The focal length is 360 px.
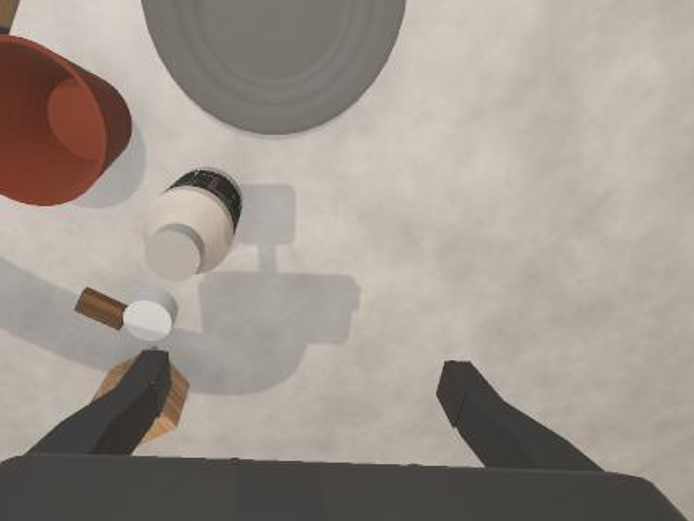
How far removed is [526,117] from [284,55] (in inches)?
7.45

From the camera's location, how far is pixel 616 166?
13.39 inches

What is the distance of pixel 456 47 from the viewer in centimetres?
27.7

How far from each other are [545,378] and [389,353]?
171 millimetres

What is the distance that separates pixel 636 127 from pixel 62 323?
51.6 centimetres

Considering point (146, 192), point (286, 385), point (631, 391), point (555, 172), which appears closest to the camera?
point (146, 192)

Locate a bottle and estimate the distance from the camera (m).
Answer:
(192, 224), 0.193 m

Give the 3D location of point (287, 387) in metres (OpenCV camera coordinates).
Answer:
(-0.067, 0.133, 0.379)

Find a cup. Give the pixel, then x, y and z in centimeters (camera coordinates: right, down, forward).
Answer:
(29, 119), at (-22.2, -9.9, 21.7)

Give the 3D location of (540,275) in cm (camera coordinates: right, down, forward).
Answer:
(16.9, 1.3, 37.3)

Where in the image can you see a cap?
[151,314]

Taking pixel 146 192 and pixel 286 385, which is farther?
pixel 286 385

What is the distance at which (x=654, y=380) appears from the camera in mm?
455

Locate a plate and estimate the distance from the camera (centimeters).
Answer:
[274, 36], 24.5 centimeters

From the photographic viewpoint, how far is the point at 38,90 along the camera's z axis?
0.703 ft

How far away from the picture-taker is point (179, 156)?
266mm

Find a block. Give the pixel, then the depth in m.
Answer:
(101, 309), 0.292 m

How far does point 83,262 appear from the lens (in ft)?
0.932

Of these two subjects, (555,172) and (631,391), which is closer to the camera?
(555,172)

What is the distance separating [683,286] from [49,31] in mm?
572

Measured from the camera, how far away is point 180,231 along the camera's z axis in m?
0.180

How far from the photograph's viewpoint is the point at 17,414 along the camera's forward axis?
335 millimetres
